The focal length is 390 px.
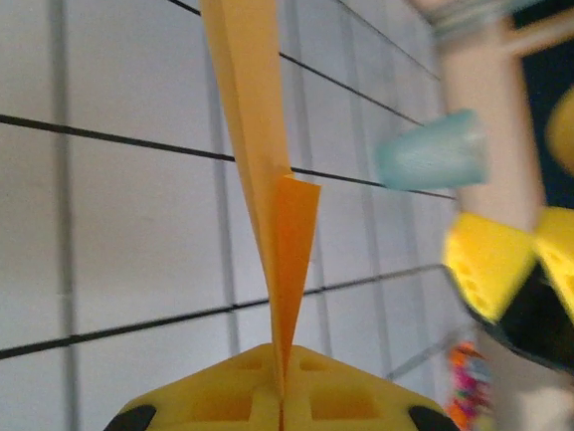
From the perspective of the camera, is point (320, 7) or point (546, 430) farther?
point (546, 430)

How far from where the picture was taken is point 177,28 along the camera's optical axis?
0.822ft

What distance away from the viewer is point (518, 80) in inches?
25.73

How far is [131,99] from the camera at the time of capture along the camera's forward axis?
21.7 centimetres

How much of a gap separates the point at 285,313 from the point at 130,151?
16.8 cm

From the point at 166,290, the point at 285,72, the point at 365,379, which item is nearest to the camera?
the point at 365,379

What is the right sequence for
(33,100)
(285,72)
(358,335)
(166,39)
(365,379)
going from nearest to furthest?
(365,379)
(33,100)
(166,39)
(285,72)
(358,335)

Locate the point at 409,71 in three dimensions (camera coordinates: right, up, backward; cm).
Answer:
(17.5, 20.7, -57.0)

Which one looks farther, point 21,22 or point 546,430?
point 546,430

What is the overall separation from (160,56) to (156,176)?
0.249 feet

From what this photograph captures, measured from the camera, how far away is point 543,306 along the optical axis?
0.228 metres

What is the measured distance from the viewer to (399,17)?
0.569 m

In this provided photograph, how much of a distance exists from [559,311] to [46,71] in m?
0.295

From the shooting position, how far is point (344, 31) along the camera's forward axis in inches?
16.93

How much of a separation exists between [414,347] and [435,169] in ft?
0.671

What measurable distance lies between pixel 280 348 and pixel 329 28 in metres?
0.400

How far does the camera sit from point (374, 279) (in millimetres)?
403

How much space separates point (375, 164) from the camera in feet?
1.448

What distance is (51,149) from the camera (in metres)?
0.180

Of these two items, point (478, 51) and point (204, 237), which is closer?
point (204, 237)

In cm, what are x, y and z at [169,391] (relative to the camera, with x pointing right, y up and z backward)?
(-2.1, -3.1, -6.8)

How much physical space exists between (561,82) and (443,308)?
40.1cm

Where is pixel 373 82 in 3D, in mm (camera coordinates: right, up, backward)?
(102, 157, -469)
